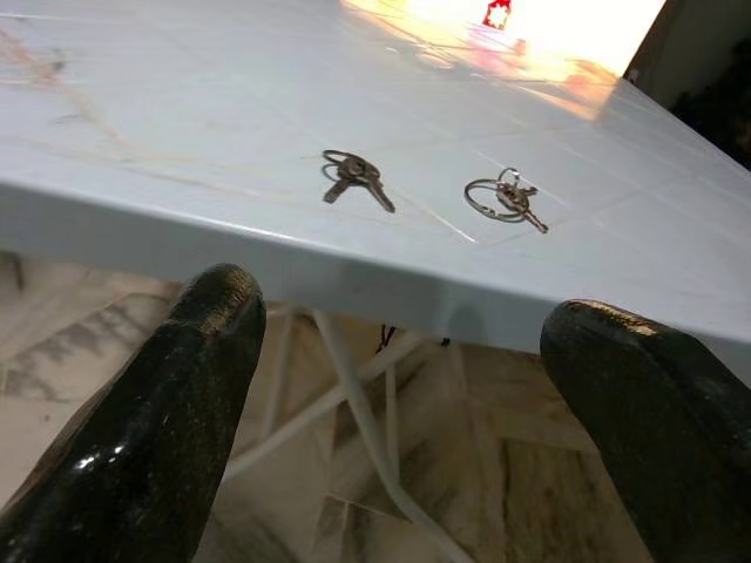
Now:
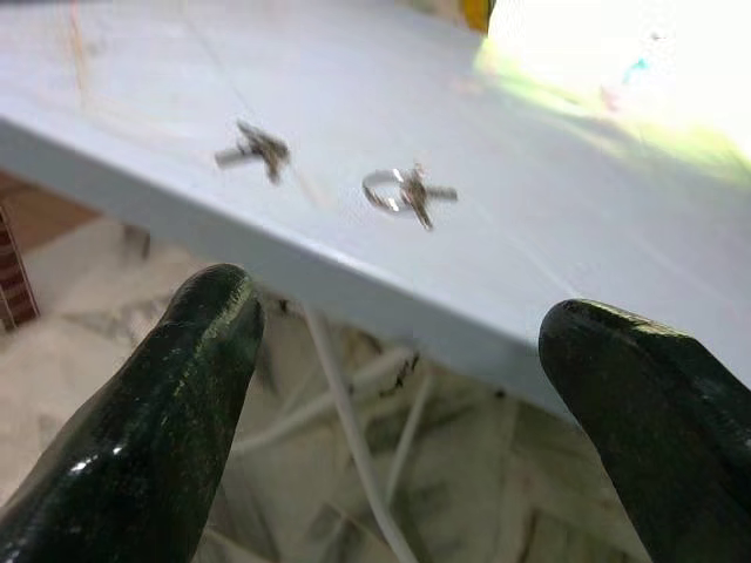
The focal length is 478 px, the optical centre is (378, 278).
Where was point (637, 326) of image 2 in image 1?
on the gripper
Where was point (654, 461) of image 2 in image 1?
on the gripper
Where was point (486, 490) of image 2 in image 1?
[461, 436]
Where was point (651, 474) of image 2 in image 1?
on the gripper
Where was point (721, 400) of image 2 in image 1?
on the gripper
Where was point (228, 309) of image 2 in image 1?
on the gripper
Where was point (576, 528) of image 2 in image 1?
[537, 443]
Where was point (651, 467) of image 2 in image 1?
on the gripper
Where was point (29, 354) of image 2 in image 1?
out of view
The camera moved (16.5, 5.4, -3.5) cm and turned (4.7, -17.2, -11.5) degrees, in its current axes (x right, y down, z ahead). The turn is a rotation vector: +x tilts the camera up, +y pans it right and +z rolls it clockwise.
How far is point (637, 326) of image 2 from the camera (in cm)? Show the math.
Match in image 1: it moves with the camera, so can't triangulate
Depth ≈ 8.1 cm
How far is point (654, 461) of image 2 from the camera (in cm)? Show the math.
Match in image 1: it moves with the camera, so can't triangulate
Depth ≈ 7.0 cm
